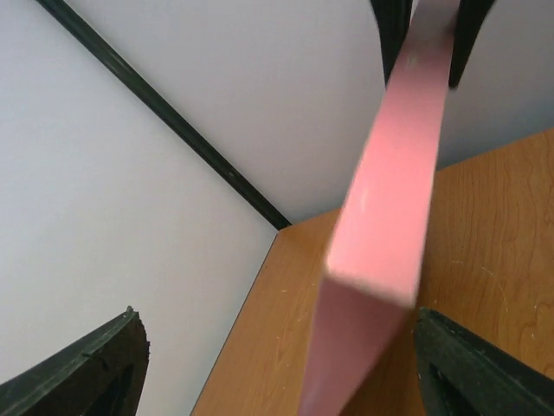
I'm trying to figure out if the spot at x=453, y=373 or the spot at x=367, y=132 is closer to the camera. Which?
The spot at x=453, y=373
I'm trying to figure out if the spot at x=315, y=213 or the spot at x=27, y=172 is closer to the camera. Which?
The spot at x=27, y=172
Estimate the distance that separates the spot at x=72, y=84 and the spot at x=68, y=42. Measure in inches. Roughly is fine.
Around 4 inches
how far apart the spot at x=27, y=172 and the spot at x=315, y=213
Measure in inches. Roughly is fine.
Around 24 inches
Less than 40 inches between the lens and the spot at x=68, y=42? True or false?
True
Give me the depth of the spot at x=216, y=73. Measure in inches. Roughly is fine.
Around 27 inches
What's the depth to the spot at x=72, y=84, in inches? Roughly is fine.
Around 27 inches
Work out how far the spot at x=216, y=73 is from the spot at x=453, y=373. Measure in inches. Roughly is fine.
Around 28 inches
